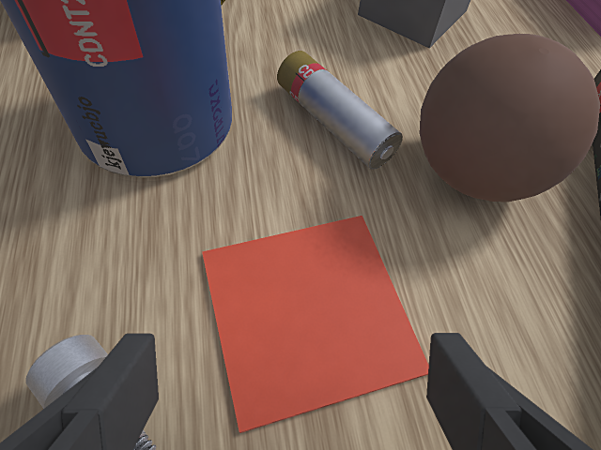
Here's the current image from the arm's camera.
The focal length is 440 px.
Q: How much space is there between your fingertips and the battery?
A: 12.6 cm
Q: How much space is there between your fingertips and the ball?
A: 11.1 cm
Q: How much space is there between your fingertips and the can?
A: 11.0 cm
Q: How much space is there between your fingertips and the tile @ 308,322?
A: 4.8 cm
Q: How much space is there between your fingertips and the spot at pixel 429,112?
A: 11.5 cm
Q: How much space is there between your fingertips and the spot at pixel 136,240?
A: 9.8 cm
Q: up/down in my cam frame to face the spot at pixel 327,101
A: up
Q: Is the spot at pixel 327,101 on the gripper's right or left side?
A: right
